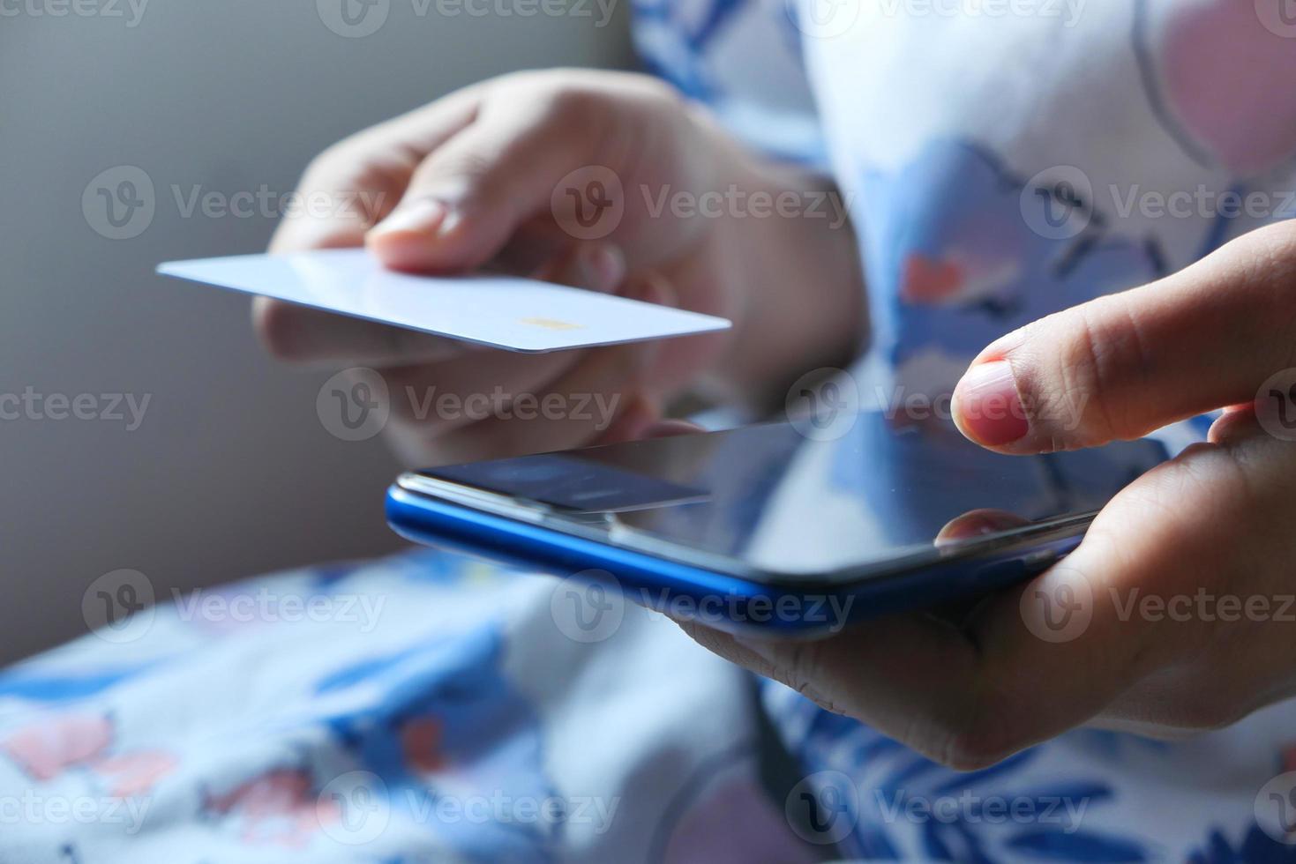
the smartphone at column 775, row 516 z distance from camera: 9.2 inches
direct distance the smartphone at column 775, row 516–the spot at column 817, row 586: 1.2 inches
the spot at column 111, row 742 / the spot at column 1244, row 205 distance: 10.4 inches
the spot at column 817, row 586 camera range: 8.0 inches
the spot at column 576, row 544 range from camera: 8.8 inches
depth reading for the spot at column 1244, row 205: 13.3 inches
